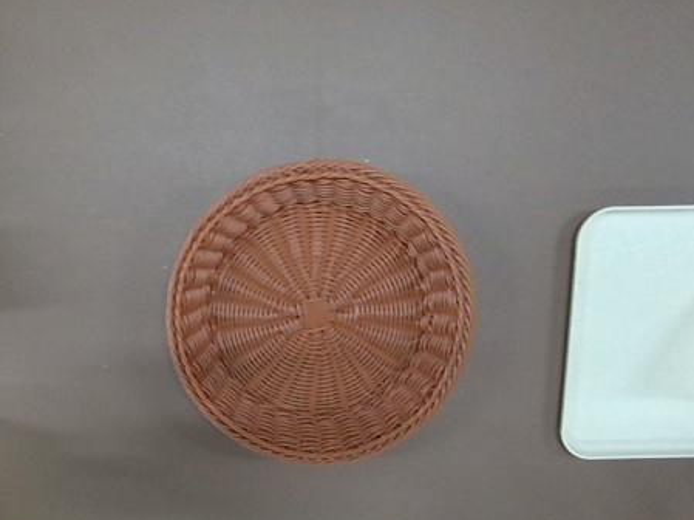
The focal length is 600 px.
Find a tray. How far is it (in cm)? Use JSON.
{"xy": [646, 331], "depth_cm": 62.0}
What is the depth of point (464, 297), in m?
0.561
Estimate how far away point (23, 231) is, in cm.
61.4
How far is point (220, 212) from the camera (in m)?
0.552
